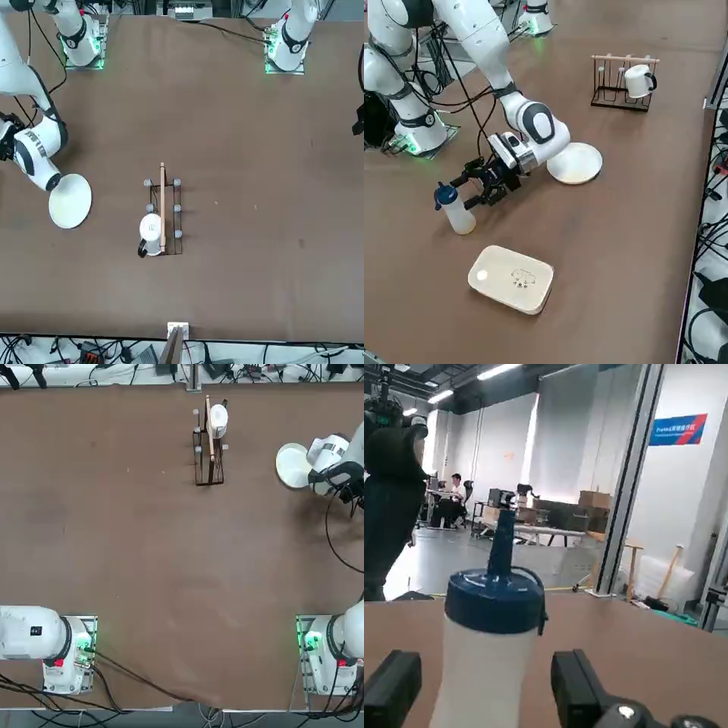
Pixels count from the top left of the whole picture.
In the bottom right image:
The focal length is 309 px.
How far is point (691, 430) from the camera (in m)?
3.117
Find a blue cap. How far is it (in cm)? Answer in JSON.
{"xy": [494, 599], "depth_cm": 14.7}
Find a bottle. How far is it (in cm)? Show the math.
Location: (483, 683)
Edges: (444, 625), (535, 638)
Size in the image = √((535 − 444)² + (638 − 625)²) = 92 px
Actual size ≈ 4.9 cm
Distance from the camera = focal length × actual size ÷ size in the image = 309 × 4.9 ÷ 92 = 16.5 cm
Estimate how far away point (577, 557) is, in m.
2.992
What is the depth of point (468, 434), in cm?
631.7
